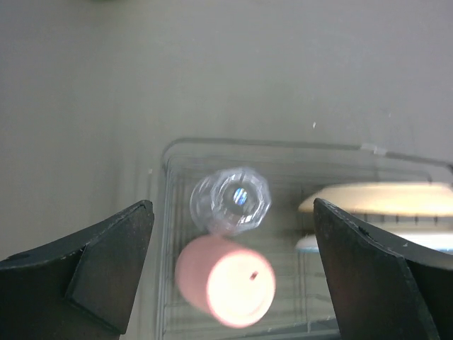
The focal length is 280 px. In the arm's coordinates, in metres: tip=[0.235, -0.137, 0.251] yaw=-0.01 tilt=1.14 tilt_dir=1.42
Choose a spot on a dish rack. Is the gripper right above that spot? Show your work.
Dish rack: at (298, 169)
Where the gripper would land: (184, 227)
Gap right in the image ≈ 0.174 m
Gap up in the image ≈ 0.091 m
Image right, in the arm's axes = (cos(yaw), sin(yaw)) = (cos(-0.01), sin(-0.01)) = (1.000, -0.010)
Image up, in the arm's axes = (-sin(yaw), cos(yaw)) = (0.010, 1.000)
Move = gap right × image right + gap up × image up = 0.174 × (1.000, -0.010) + 0.091 × (0.010, 1.000) = (0.175, 0.089) m
Goal = tip + move = (0.235, -0.137) + (0.175, 0.089) = (0.410, -0.048) m
Distance to move = √(0.175² + 0.089²) = 0.196 m
Lined up (within 0.02 m)? 0.196 ≥ 0.02, so no
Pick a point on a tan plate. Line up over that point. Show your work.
Tan plate: at (411, 198)
Where the gripper would land: (184, 227)
Gap right in the image ≈ 0.183 m
Gap up in the image ≈ 0.018 m
Image right, in the arm's axes = (cos(yaw), sin(yaw)) = (cos(-0.01), sin(-0.01)) = (1.000, -0.010)
Image up, in the arm's axes = (-sin(yaw), cos(yaw)) = (0.010, 1.000)
Move = gap right × image right + gap up × image up = 0.183 × (1.000, -0.010) + 0.018 × (0.010, 1.000) = (0.183, 0.016) m
Goal = tip + move = (0.235, -0.137) + (0.183, 0.016) = (0.418, -0.121) m
Distance to move = √(0.183² + 0.016²) = 0.184 m
Lined up already (within 0.02 m)? 0.184 ≥ 0.02, so no
